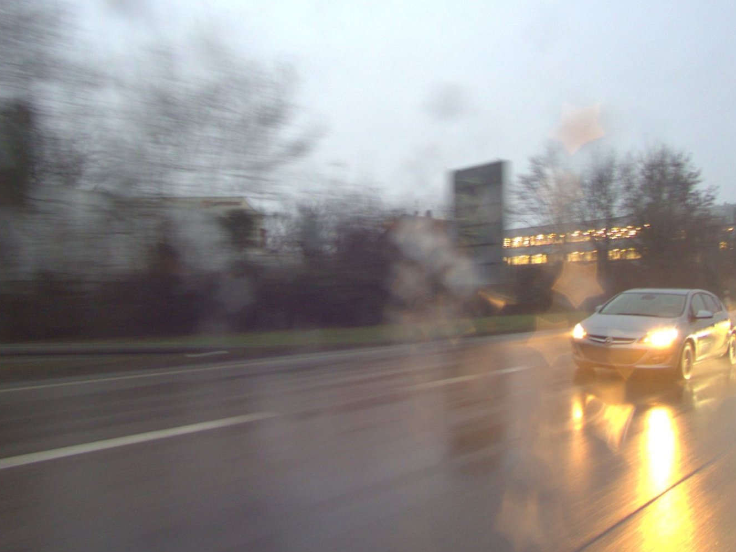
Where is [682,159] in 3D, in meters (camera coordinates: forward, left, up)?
(40.65, -22.25, 7.97)

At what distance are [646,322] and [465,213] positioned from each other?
1201 centimetres

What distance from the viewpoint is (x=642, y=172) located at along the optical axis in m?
37.5

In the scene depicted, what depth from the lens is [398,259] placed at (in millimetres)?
24711

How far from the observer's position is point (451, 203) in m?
21.3

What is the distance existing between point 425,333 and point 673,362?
23.7ft

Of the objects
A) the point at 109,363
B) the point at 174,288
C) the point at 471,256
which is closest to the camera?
the point at 109,363

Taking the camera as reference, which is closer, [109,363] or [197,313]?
[109,363]

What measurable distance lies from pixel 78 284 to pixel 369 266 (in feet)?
34.4

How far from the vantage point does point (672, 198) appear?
137 ft

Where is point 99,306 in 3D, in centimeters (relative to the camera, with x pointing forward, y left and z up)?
(1307, 661, -73)

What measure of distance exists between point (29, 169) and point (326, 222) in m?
10.4

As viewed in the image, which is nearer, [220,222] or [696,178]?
[220,222]

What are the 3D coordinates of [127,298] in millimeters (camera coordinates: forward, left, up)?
(13169, 5959, -541)

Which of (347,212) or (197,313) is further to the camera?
(347,212)

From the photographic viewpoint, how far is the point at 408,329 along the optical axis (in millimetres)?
17415

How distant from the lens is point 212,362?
9.95 metres

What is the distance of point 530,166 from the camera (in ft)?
132

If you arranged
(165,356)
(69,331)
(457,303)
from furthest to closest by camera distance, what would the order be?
(457,303)
(69,331)
(165,356)

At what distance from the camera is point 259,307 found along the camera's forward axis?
15902 mm

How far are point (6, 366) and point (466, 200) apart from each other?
16.2 m

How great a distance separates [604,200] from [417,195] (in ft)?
74.1

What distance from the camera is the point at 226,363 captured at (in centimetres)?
994
